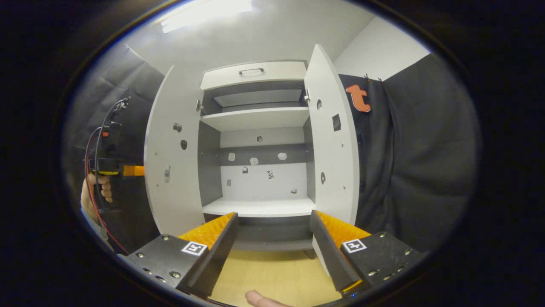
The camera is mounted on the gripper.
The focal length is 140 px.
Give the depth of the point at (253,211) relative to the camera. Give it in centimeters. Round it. Roughly 53 centimeters.
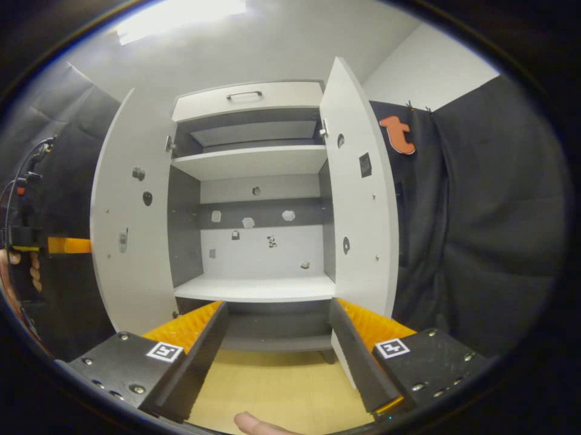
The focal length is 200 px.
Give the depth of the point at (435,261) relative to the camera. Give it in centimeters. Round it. Roughly 85 centimeters.
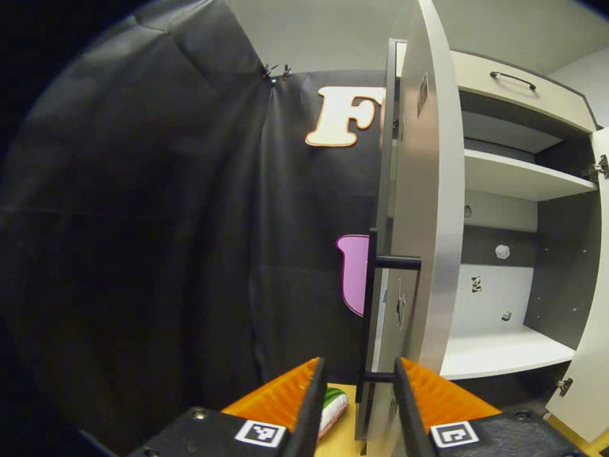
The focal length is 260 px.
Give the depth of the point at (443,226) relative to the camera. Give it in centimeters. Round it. Roughly 11 centimeters.
